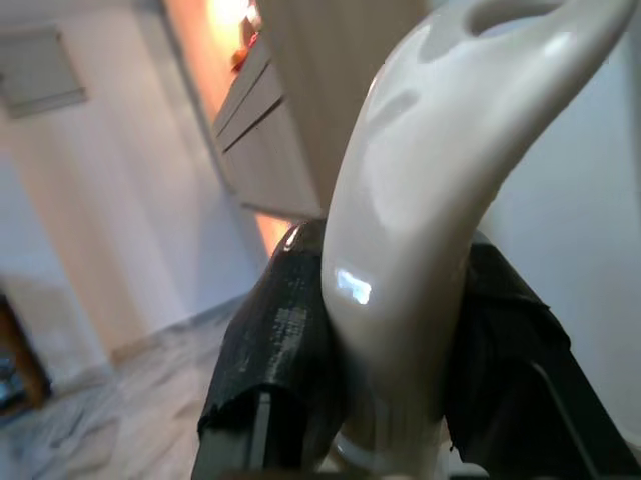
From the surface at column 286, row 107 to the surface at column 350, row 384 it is 89.6 centimetres.
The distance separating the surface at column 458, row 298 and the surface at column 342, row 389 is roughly 2.3 centimetres.
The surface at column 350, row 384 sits 6.4 centimetres from the camera.
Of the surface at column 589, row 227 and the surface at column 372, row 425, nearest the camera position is the surface at column 372, row 425.
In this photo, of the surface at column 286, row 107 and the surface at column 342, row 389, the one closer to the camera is the surface at column 342, row 389.
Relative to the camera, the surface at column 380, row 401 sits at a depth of 6.4 centimetres.
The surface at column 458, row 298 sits 5.9 centimetres from the camera.
